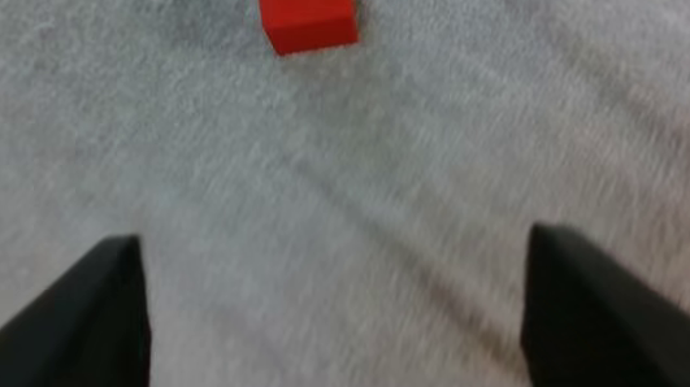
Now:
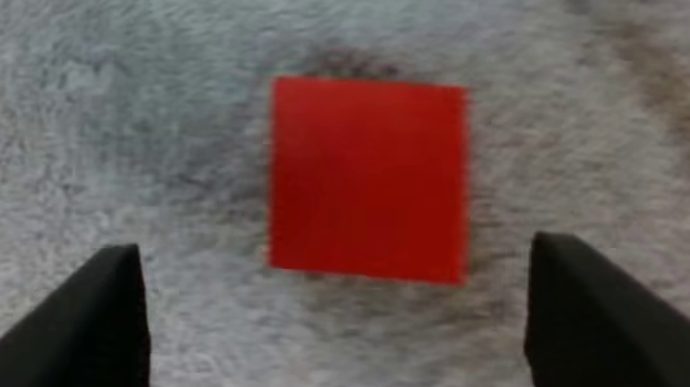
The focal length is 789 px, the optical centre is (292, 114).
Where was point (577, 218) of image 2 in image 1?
[420, 9]
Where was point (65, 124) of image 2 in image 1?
[147, 30]
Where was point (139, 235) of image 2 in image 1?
[195, 76]
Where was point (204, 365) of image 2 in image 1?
[243, 135]
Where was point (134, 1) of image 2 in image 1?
out of view
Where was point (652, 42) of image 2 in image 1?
out of view
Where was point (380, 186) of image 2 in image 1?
out of view
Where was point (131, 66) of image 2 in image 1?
out of view
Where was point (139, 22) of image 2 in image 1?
out of view
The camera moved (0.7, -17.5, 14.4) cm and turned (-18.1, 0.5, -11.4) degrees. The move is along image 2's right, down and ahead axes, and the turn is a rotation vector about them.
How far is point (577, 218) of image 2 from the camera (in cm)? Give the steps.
Match in image 1: (420, 9)
Lens distortion: small
Without the rotation = (420, 9) rotated by (18.1, -0.5, 11.4) degrees = (471, -232)
Shift in y = -232 − 218 = -450 px
Pixels from centre = -232 − 114 = -346 px
Depth = (focal length × move down − pixels from centre × move ahead) ÷ shift = (789 × (-17.5) − (-346) × 14.4) ÷ (-450) = (-13807.5 − (-4982.4)) ÷ (-450) = -8825.1 ÷ (-450) = 19.6 cm
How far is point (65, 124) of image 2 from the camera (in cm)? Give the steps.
Match in image 1: (147, 30)
Lens distortion: small
Without the rotation = (147, 30) rotated by (18.1, -0.5, 11.4) degrees = (173, -271)
Shift in y = -271 − 124 = -395 px
Pixels from centre = -271 − 114 = -385 px
Depth = (focal length × move down − pixels from centre × move ahead) ÷ shift = (789 × (-17.5) − (-385) × 14.4) ÷ (-395) = (-13807.5 − (-5544)) ÷ (-395) = -8263.5 ÷ (-395) = 20.9 cm
